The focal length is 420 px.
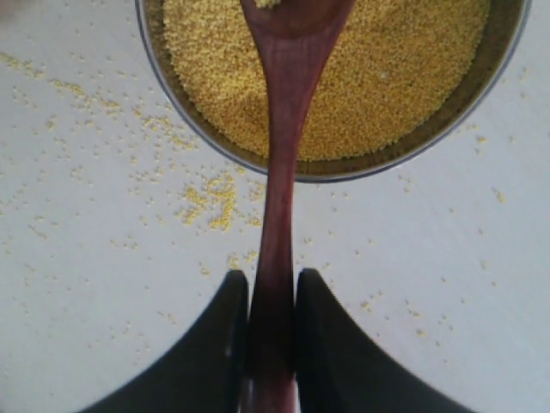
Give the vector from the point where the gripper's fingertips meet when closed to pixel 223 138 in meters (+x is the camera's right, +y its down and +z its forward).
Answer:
(-0.020, -0.052, 0.055)

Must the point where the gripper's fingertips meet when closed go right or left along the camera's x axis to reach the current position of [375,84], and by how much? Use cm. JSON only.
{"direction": "right", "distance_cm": 4.2}

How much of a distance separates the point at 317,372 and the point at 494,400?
20.4 cm

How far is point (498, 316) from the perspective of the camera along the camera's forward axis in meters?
0.221

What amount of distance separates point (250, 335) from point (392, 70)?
119 millimetres

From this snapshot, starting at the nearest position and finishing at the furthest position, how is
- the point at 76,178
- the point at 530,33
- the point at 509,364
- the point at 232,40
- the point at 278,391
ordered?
1. the point at 278,391
2. the point at 232,40
3. the point at 530,33
4. the point at 509,364
5. the point at 76,178

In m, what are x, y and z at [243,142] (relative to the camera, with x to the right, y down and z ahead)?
(-0.012, -0.020, 0.179)

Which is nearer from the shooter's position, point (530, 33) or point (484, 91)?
point (484, 91)

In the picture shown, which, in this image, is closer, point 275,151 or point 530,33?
point 275,151

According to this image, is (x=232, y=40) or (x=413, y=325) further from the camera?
(x=413, y=325)

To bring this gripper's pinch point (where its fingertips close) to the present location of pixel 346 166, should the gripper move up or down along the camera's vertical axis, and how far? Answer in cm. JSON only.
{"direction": "up", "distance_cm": 4.1}

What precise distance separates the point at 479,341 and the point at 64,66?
27.1 cm

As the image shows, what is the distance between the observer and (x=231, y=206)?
0.778ft

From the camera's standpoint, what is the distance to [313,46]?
11.1 cm

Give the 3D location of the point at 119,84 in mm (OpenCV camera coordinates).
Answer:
(-86, -58, 238)

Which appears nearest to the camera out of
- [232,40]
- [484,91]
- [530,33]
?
[484,91]

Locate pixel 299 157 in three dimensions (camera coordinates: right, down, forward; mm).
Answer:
(11, -14, 182)

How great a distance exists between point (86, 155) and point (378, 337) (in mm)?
196

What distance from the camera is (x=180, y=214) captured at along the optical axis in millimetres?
244

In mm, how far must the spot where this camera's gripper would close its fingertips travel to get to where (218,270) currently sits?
130

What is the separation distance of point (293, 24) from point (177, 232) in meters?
0.163

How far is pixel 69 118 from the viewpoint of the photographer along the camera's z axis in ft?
0.809

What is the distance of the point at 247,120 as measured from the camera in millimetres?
181

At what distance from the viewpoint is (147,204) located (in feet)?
0.809

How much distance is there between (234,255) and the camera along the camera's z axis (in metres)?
0.242

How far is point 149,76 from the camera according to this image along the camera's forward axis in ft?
0.766

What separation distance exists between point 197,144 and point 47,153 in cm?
9.3
